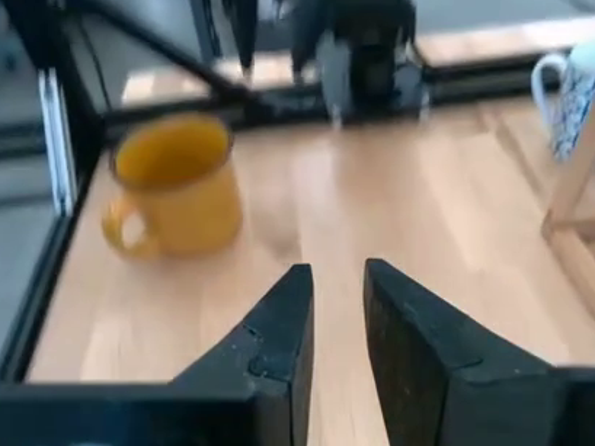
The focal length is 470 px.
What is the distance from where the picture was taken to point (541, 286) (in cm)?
40.1

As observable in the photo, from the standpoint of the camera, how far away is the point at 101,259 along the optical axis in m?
0.478

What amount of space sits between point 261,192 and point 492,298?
0.259 metres

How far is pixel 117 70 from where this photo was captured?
603 mm

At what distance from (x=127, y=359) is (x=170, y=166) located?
7.49 inches

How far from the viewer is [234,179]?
1.481 feet

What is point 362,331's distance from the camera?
1.277ft

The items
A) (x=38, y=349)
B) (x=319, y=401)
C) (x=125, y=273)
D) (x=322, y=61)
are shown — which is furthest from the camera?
(x=322, y=61)

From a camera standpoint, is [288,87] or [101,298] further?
[288,87]

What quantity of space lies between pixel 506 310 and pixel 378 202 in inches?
6.48

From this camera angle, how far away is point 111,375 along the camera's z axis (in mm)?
384

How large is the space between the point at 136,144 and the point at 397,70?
1.161 feet

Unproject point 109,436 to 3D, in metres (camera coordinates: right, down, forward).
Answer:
(-0.014, 0.016, 0.035)

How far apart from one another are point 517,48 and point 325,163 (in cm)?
35.1

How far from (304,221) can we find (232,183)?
0.286 feet

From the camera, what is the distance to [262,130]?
0.610m

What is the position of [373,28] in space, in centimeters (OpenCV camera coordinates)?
(8.2, -21.1, 50.4)

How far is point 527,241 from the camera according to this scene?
1.431 feet

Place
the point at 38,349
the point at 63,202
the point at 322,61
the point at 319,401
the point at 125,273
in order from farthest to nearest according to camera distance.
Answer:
the point at 322,61, the point at 63,202, the point at 125,273, the point at 38,349, the point at 319,401

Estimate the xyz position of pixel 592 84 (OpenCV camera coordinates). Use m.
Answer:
(0.272, -0.127, 0.431)

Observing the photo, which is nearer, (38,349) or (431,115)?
(38,349)

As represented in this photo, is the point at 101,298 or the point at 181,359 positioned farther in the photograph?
the point at 101,298

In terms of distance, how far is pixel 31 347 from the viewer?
1.355 ft
